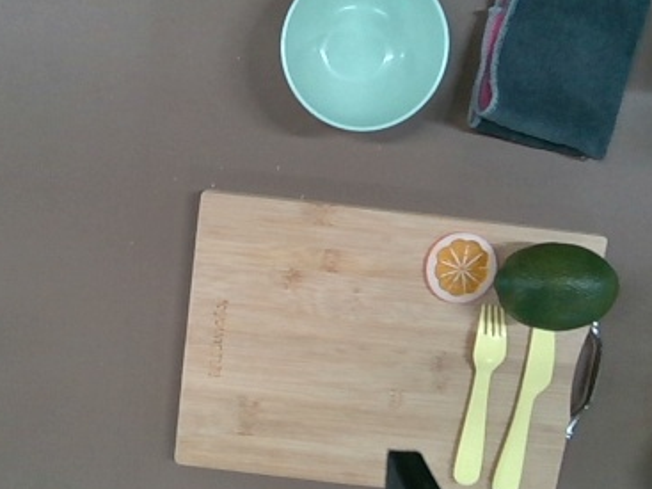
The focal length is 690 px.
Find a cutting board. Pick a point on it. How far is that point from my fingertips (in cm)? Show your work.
Where the fingertips would meet: pixel (190, 466), depth ≈ 16.4 cm
Cutting board: pixel (327, 363), depth ≈ 57.2 cm
Ahead = object depth - fingertip depth = 57.2 - 16.4 = 40.8 cm
Right of the fingertips ≈ 8.8 cm
Down from the fingertips ≈ 6.3 cm
Straight-line distance = √(ahead² + right² + down²) = √(40.8² + 8.8² + 6.3²) = 42.2 cm
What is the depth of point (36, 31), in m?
0.548
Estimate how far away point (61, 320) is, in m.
0.587
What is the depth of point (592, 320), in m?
0.503
